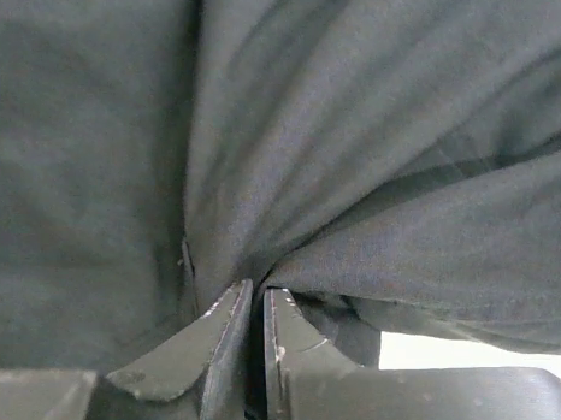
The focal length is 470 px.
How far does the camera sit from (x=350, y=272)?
159 mm

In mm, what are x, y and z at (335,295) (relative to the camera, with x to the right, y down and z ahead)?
(19, 30, 163)

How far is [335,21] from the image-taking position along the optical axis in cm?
17.3

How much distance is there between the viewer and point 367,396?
0.03 metres

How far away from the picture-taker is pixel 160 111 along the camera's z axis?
0.18m

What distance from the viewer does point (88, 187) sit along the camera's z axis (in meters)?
0.18

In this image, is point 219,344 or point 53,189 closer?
point 219,344

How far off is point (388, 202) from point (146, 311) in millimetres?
99

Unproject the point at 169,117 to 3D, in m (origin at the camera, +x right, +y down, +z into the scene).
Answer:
(-0.043, -0.036, 0.185)

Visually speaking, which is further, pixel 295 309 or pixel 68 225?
pixel 68 225

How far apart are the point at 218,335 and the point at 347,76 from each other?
11.0 centimetres

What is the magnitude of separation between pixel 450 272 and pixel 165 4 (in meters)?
0.15

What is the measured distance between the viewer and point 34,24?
17.1 centimetres

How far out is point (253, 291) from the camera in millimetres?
146

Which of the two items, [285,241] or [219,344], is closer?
[219,344]

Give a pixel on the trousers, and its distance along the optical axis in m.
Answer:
[378,125], 0.176 m

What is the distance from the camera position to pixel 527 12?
0.664ft
